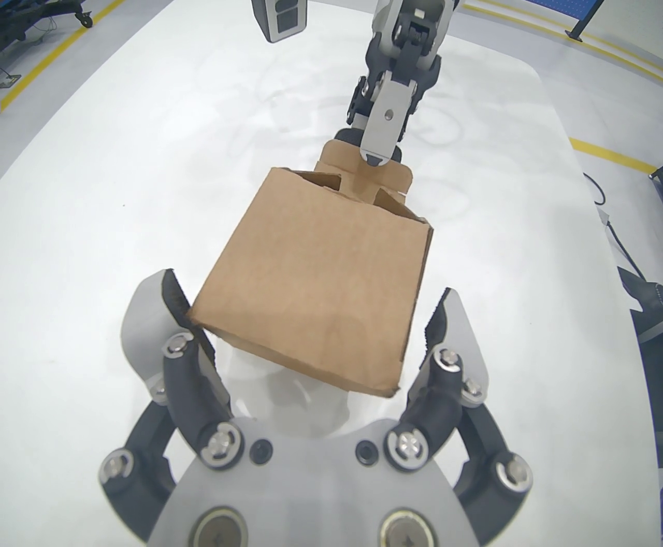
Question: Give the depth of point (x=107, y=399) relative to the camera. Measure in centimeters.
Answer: 14.1

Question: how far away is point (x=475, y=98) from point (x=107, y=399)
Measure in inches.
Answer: 19.2

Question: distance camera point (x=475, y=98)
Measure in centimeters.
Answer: 31.1

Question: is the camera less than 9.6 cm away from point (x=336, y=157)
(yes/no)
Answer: no

